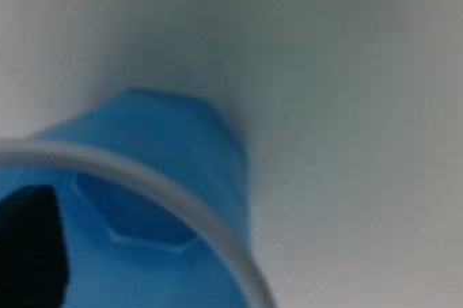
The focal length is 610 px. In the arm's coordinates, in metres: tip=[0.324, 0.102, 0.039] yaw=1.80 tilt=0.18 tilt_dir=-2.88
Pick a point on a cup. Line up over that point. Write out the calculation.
Cup: pixel (152, 156)
Spot straight below the gripper: (296, 186)
Offset right in the picture ≈ -0.035 m
Offset up in the picture ≈ 0.009 m
Picture right, in the arm's axes = (cos(yaw), sin(yaw)) = (cos(1.80), sin(1.80)) = (-0.227, 0.974)
Picture up, in the arm's axes = (-sin(yaw), cos(yaw)) = (-0.974, -0.227)
Move = offset right × picture right + offset up × picture up = -0.035 × (-0.227, 0.974) + 0.009 × (-0.974, -0.227) = (-0.001, -0.036) m
Target = tip + move = (0.324, 0.102) + (-0.001, -0.036) = (0.323, 0.066) m
Length of the move = √((-0.001)² + (-0.036)²) = 0.036 m
Lined up already (within 0.02 m)? 0.036 ≥ 0.02, so no
